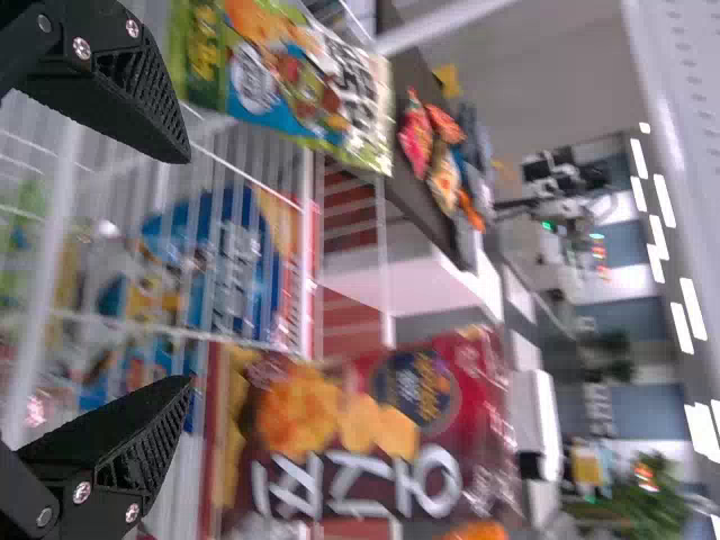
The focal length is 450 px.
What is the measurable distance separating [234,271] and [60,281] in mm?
196

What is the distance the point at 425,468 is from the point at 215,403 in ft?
0.565

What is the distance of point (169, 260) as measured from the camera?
0.461m

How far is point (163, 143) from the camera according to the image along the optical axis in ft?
0.453

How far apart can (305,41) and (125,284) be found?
0.304 metres

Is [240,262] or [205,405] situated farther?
[240,262]

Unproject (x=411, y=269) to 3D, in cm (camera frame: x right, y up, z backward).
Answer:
(20.2, -0.9, -194.8)

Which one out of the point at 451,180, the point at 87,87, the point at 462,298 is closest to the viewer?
the point at 87,87

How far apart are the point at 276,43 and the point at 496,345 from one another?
332 millimetres

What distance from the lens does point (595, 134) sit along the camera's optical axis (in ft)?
7.192

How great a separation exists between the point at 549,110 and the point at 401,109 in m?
1.065

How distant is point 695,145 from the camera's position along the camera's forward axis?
324 mm

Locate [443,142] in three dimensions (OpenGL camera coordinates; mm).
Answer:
(261, 417, -1472)

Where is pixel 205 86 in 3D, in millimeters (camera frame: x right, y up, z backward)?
(-130, 148, -358)

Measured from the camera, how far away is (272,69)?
38.7 cm

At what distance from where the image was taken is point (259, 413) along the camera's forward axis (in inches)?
13.42

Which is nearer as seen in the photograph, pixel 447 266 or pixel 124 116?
pixel 124 116

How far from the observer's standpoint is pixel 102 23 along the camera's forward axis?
0.333 ft

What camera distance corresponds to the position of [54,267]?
10.46 inches

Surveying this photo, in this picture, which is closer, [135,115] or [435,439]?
[135,115]

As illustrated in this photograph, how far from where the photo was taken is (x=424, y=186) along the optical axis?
4.660 ft

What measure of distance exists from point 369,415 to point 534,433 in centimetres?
301.9

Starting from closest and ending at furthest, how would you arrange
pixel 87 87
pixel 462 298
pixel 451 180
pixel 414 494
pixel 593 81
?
1. pixel 87 87
2. pixel 414 494
3. pixel 451 180
4. pixel 593 81
5. pixel 462 298
